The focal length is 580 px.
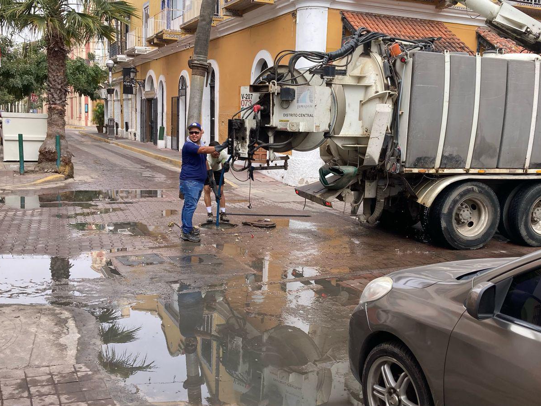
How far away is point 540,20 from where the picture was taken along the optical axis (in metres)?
18.2

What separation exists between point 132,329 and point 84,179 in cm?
1169

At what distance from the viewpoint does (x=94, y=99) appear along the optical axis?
4079cm

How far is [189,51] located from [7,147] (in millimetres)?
9750

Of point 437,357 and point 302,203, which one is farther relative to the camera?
point 302,203

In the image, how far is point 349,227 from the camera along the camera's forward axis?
10.7 meters

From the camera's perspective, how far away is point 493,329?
283cm

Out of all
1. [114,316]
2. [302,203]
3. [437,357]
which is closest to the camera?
[437,357]

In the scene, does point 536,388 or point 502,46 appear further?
point 502,46

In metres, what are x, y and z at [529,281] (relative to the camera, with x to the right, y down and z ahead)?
(1.30, 0.39, 2.87)

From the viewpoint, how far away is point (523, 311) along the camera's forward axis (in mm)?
2832

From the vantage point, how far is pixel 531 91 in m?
8.90

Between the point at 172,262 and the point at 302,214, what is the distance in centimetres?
461

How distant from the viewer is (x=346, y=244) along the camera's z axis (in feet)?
30.5

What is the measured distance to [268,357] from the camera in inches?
192

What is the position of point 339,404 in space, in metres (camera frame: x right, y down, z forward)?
(0.49, 1.42, 4.11)

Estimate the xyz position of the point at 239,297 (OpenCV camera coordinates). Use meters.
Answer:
(-0.34, 1.04, 6.49)

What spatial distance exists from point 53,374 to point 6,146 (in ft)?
49.9

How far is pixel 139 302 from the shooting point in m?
6.25

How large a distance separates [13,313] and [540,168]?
25.5 ft

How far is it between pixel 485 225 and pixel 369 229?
7.19ft

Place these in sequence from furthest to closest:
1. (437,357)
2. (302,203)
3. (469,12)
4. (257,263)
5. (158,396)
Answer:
(469,12) > (302,203) > (257,263) > (158,396) > (437,357)
